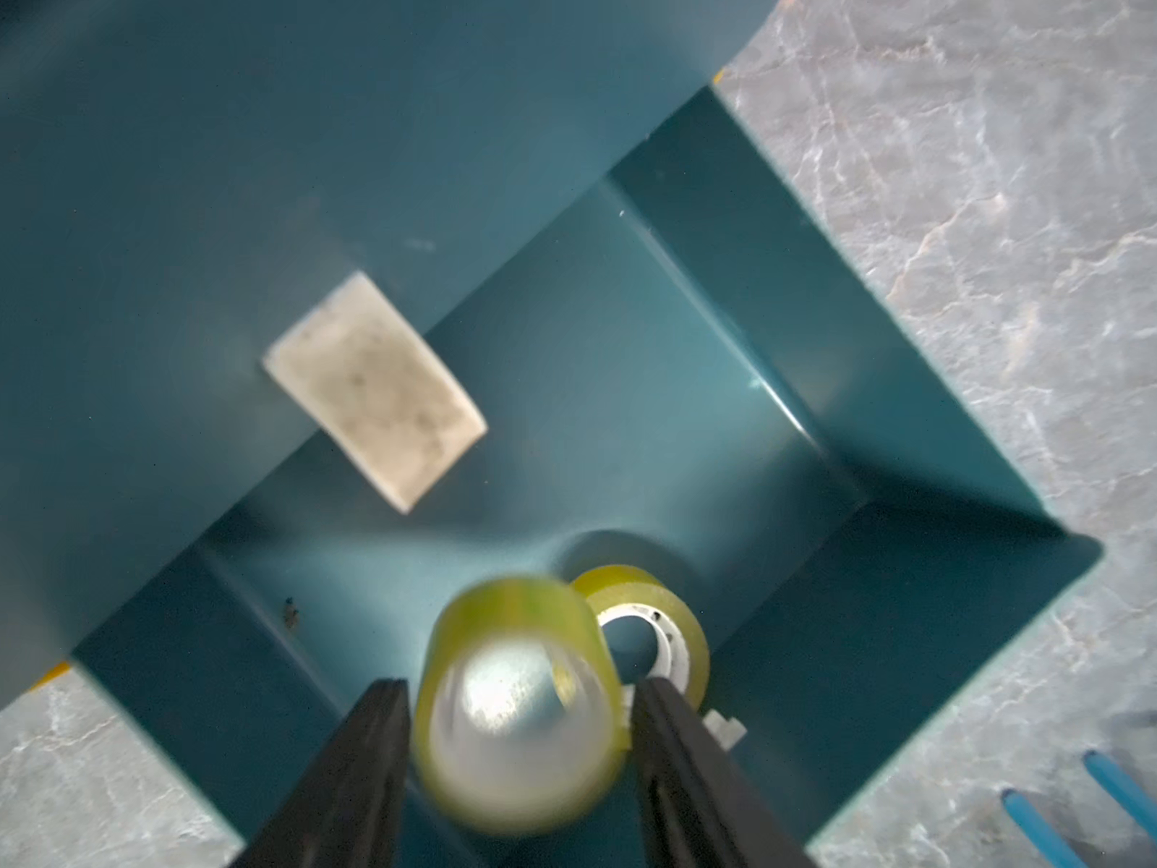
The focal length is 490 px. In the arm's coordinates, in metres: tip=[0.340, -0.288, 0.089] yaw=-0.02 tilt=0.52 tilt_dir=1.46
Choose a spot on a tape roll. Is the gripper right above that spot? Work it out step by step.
Tape roll: at (623, 592)
Where the gripper would land: (501, 598)
Offset right in the image ≈ 0.038 m
Offset up in the image ≈ 0.006 m
Image right, in the arm's axes = (cos(yaw), sin(yaw)) = (cos(-0.02), sin(-0.02)) = (1.000, -0.020)
Image up, in the arm's axes = (-sin(yaw), cos(yaw)) = (0.020, 1.000)
Move = offset right * image right + offset up * image up = 0.038 * (1.000, -0.020) + 0.006 * (0.020, 1.000) = (0.038, 0.005) m
New position = tip + move = (0.340, -0.288) + (0.038, 0.005) = (0.378, -0.283) m
Distance to move = sqrt(0.038^2 + 0.005^2) = 0.038 m
Lined up (within 0.02 m)? 0.038 >= 0.02, so no
